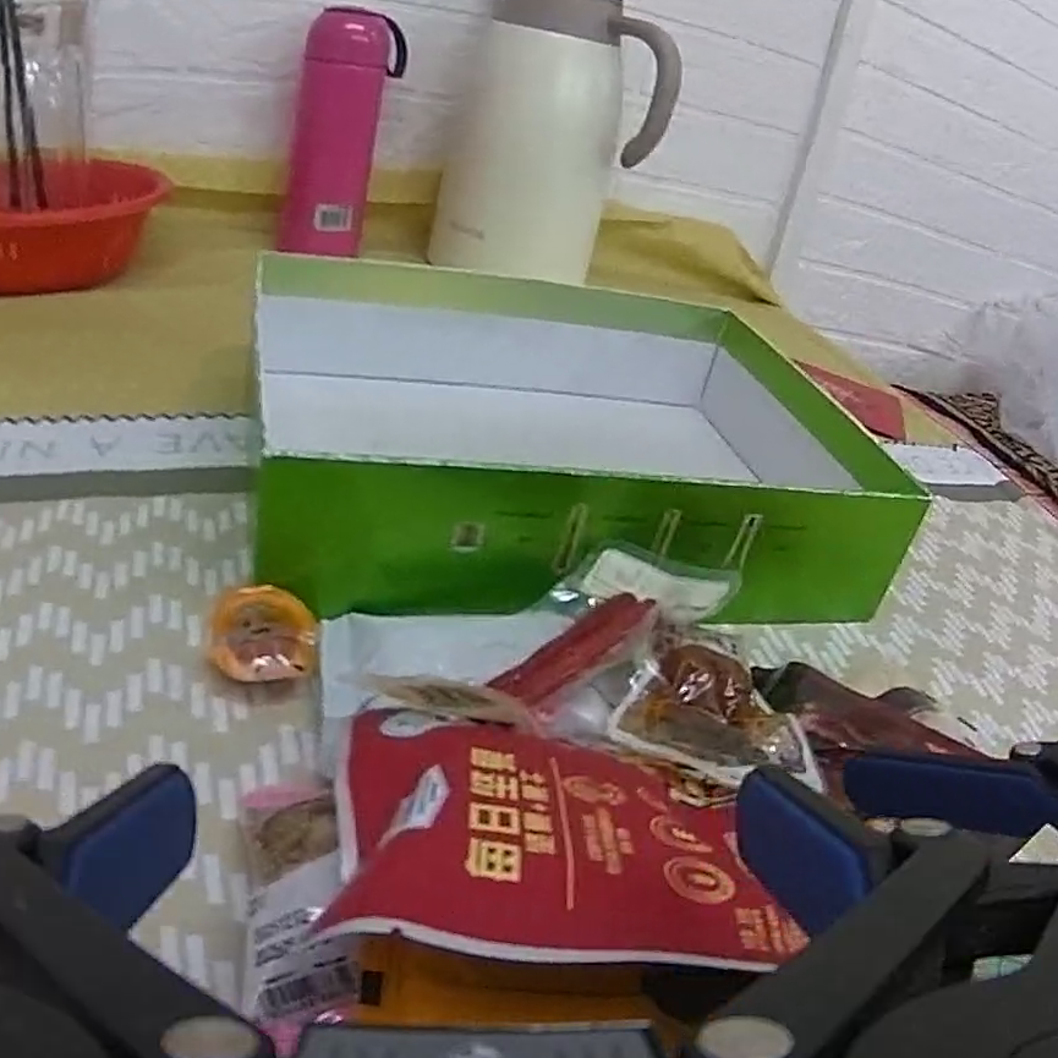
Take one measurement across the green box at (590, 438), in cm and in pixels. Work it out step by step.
Physical size ≈ 29.3 cm
Edge pixels: (261, 435), (874, 441)
Size in the image = √((874 − 261)² + (441 − 435)²) = 613 px
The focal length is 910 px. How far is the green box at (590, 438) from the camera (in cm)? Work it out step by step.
Distance from the camera = focal length × physical size / size in the image = 910 × 29.3 / 613 = 43.5 cm
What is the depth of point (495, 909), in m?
0.148
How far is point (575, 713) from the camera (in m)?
0.249
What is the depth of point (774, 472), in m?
0.475
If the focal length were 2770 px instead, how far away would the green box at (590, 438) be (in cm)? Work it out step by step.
Distance from the camera = focal length × physical size / size in the image = 2770 × 29.3 / 613 = 132.4 cm
